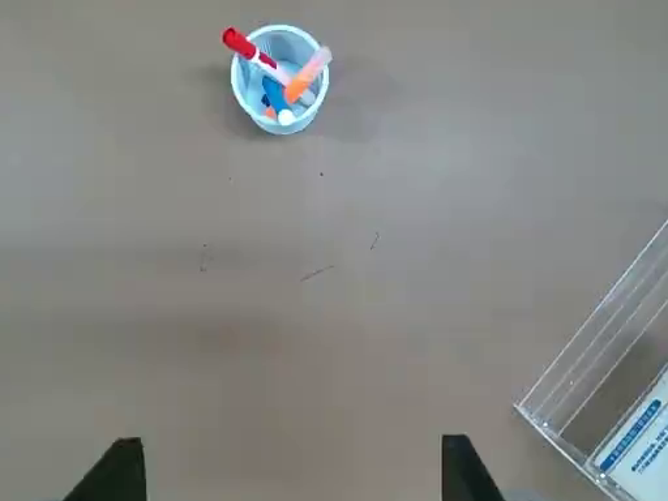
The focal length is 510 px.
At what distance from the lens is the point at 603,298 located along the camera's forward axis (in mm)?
601

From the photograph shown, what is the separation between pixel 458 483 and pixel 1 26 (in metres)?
0.655

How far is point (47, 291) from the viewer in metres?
0.576

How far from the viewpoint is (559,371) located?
0.608 meters

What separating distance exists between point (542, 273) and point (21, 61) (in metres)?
0.636

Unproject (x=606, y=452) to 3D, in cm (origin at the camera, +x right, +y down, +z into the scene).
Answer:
(28.6, 21.2, 52.7)

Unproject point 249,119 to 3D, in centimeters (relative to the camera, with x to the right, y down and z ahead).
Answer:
(-9.4, -14.6, 56.7)

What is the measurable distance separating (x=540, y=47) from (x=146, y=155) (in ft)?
1.504

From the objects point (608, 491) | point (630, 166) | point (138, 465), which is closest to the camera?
point (138, 465)

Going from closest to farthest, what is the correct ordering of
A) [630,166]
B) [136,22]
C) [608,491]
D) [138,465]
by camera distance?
[138,465] → [608,491] → [136,22] → [630,166]

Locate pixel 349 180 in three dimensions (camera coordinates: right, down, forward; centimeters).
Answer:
(1.7, -7.9, 57.8)

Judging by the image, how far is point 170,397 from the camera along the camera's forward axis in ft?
1.949

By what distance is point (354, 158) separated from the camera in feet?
1.890

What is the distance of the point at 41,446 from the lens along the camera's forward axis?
0.594 m

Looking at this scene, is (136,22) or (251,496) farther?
(251,496)

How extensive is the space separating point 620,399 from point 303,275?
413 mm

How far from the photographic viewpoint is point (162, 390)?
59.3 cm

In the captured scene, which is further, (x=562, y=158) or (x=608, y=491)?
(x=562, y=158)

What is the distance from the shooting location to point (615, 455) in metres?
0.515

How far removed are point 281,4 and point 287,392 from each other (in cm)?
44.1

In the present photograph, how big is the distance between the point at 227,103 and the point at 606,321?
20.08 inches

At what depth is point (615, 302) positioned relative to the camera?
1.974ft

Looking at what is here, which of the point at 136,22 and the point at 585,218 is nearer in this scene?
the point at 136,22
